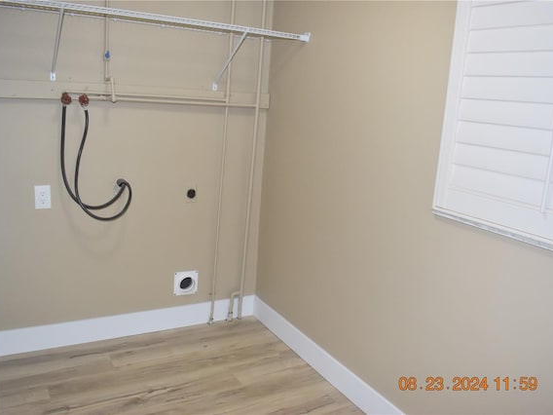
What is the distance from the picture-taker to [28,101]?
2.54 m

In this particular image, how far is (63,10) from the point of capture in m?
2.15

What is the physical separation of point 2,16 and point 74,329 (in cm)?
165

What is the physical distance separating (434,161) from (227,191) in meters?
1.48

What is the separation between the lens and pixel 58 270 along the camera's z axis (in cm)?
279

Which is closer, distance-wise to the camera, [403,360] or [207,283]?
[403,360]

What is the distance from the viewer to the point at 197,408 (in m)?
2.42

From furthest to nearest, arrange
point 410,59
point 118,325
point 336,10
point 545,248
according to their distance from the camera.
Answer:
point 118,325 → point 336,10 → point 410,59 → point 545,248

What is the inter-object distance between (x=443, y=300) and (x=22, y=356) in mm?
2178

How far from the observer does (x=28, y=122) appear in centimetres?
256

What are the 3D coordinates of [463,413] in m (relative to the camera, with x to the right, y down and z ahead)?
(0.72, 0.79, 1.97)

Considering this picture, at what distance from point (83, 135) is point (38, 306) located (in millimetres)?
949

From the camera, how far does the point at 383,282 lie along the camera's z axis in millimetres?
2331

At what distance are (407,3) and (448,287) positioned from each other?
1.17 metres

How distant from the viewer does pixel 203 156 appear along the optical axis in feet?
10.0

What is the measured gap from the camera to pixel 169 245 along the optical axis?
3.08 metres

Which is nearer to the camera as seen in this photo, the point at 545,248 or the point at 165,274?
the point at 545,248

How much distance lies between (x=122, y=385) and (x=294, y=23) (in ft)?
6.98

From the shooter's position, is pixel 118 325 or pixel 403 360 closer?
pixel 403 360

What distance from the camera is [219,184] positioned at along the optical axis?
123 inches

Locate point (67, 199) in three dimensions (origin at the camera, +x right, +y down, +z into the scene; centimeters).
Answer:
(-110, -4, 273)

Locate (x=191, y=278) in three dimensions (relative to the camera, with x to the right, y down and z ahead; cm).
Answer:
(-53, 44, 320)

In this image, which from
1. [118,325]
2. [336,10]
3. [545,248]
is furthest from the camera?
[118,325]
